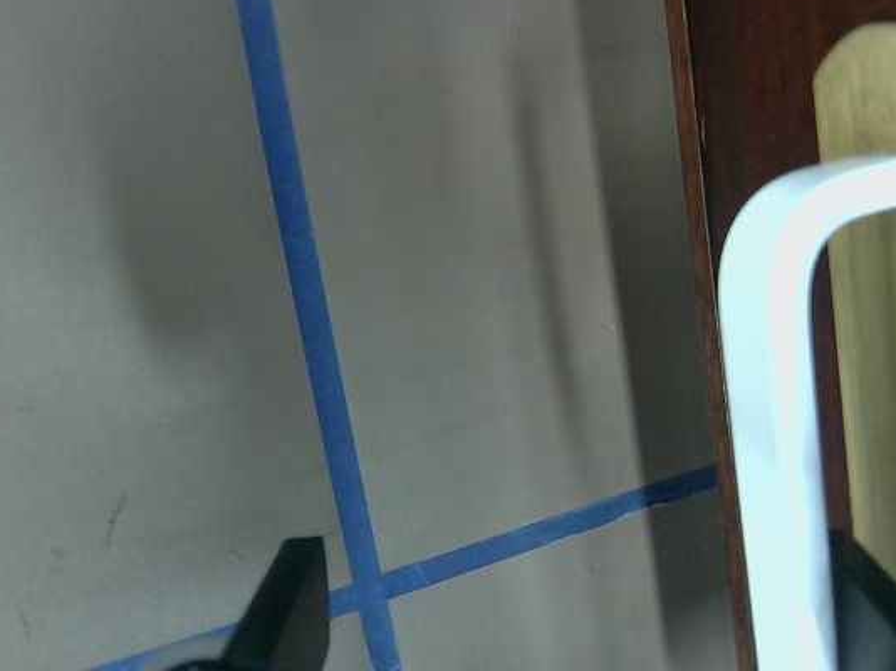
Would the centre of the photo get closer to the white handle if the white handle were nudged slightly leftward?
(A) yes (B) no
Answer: A
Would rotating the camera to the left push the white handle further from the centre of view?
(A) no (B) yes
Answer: B
